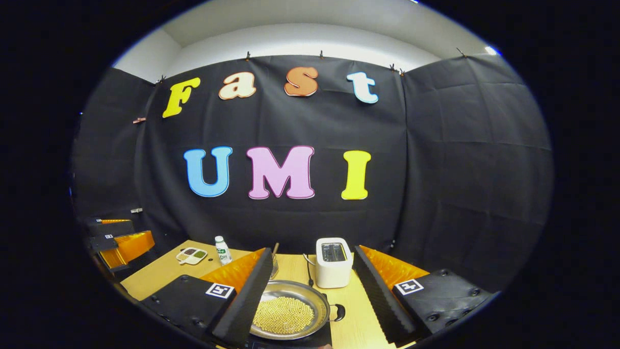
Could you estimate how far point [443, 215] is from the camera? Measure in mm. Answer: I'd say 673 mm.
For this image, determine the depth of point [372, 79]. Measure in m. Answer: Roughly 0.958 m.
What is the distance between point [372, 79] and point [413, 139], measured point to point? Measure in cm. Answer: Close to 57.5 cm.
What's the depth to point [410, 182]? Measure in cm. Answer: Approximately 93.2 cm.
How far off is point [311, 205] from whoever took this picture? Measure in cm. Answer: 92.5 cm from the camera.
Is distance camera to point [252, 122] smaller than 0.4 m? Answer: No.
